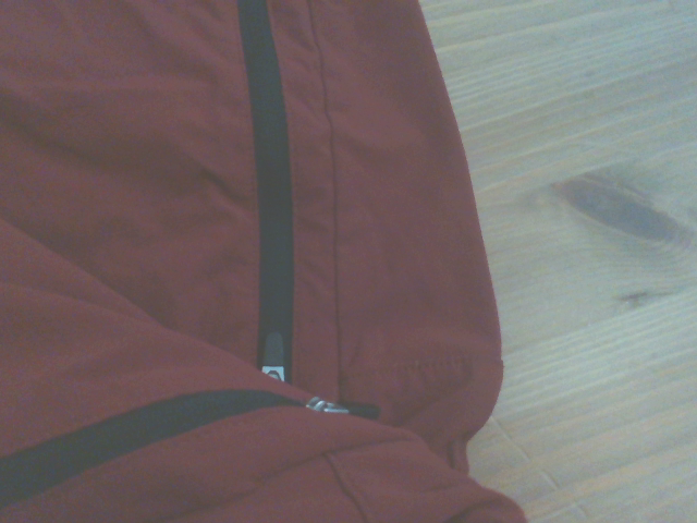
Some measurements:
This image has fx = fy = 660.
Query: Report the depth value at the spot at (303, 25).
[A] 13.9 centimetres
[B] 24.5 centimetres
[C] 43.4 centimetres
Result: B
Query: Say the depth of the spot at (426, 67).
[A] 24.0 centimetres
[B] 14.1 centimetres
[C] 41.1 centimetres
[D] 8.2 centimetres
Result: A
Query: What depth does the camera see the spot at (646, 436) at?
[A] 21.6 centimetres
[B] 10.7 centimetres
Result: A
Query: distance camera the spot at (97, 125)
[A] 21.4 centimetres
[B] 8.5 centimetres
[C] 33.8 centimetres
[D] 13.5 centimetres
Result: A
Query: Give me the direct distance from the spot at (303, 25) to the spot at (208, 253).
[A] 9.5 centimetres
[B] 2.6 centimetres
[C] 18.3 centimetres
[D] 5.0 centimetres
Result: A
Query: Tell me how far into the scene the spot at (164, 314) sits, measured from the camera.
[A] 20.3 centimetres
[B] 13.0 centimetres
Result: A
